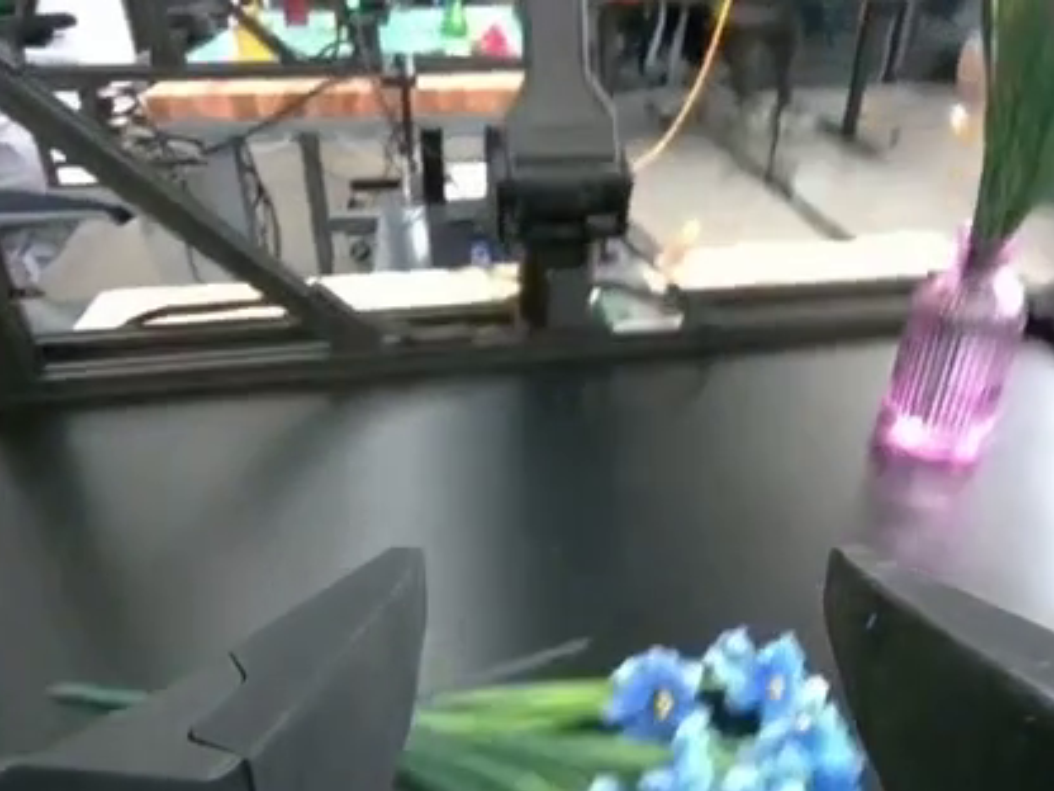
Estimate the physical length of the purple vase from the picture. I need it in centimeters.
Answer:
11.8cm
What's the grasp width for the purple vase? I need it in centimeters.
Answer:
6.5cm
